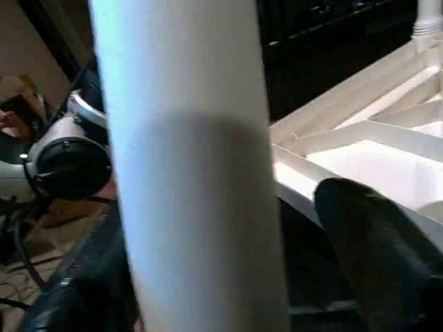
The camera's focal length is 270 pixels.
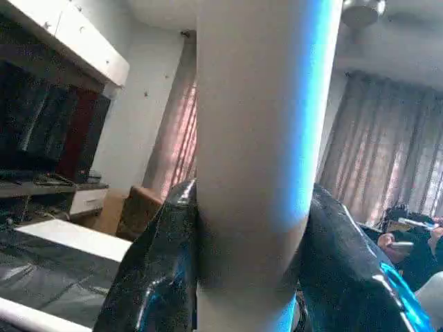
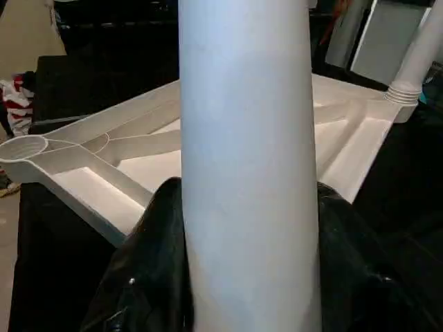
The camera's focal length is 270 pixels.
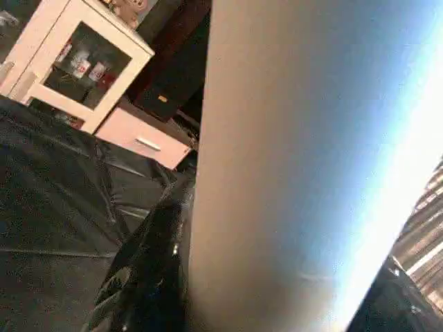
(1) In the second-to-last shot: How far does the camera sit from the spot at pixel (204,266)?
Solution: approximately 3.0 inches
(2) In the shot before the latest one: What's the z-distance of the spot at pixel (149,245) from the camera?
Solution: approximately 2.6 inches
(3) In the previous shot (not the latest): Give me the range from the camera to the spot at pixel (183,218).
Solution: approximately 3.2 inches
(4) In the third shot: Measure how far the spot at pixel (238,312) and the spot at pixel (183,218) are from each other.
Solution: approximately 1.2 inches
